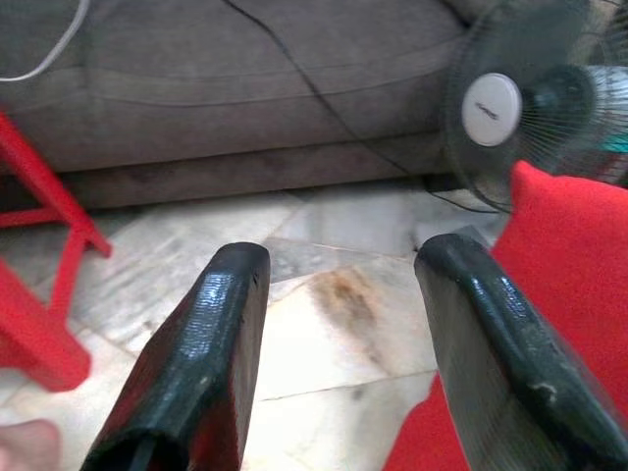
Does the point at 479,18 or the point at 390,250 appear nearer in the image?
the point at 479,18

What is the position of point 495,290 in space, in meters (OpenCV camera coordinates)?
(0.032, 0.010, 0.071)

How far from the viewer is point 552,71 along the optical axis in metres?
0.54

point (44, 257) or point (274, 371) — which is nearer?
point (274, 371)

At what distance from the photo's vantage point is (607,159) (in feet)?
1.68

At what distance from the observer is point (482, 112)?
565 millimetres

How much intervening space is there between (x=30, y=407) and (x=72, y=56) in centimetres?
56.9

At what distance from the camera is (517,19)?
1.783 ft

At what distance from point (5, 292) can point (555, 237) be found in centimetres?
67.1

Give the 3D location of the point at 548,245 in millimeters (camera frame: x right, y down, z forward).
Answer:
(225, 8, 382)

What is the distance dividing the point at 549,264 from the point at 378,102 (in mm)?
452

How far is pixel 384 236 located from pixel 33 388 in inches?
28.31

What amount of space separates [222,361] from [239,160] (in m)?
0.77

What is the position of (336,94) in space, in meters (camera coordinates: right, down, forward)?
(0.034, -0.252, 0.696)

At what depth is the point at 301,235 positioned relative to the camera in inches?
35.19

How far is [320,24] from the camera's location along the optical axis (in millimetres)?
670

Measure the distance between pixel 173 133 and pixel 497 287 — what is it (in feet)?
2.32

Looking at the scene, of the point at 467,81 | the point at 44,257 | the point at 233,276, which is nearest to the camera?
the point at 233,276

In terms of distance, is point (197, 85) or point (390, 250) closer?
point (197, 85)

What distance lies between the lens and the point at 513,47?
0.55 m

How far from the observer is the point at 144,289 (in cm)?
79.1

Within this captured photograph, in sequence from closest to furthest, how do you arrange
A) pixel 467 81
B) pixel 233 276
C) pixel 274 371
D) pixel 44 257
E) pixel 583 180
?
1. pixel 233 276
2. pixel 583 180
3. pixel 467 81
4. pixel 274 371
5. pixel 44 257

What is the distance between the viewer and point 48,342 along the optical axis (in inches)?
23.56
